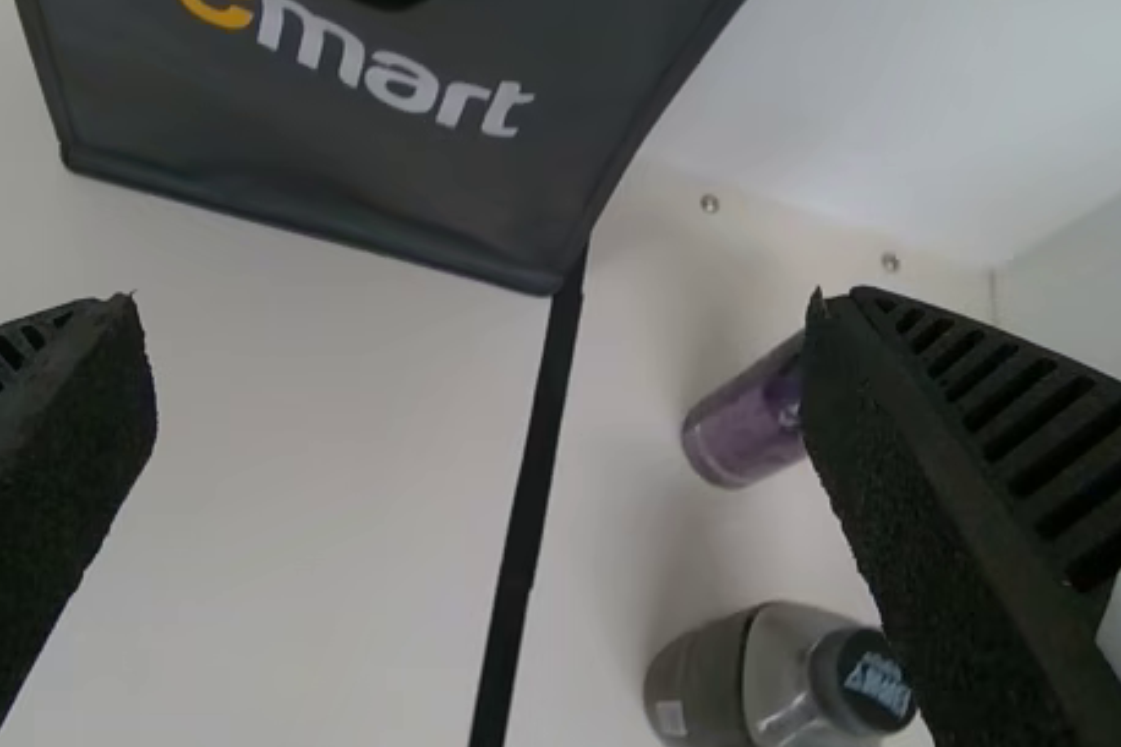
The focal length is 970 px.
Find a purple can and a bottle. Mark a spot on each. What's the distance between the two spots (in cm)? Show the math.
Purple can: pixel (742, 437), depth ~ 51.3 cm
Bottle: pixel (779, 686), depth ~ 38.9 cm
Difference across the image ~ 8.0 cm
Depth difference = 51.3 - 38.9 = 12.4 cm
Total distance = sqrt(difference across the image**2 + depth difference**2) = sqrt(8.0**2 + 12.4**2) = 14.8 cm
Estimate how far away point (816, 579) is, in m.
0.558
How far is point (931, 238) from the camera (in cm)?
67.9
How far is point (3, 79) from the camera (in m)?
0.545
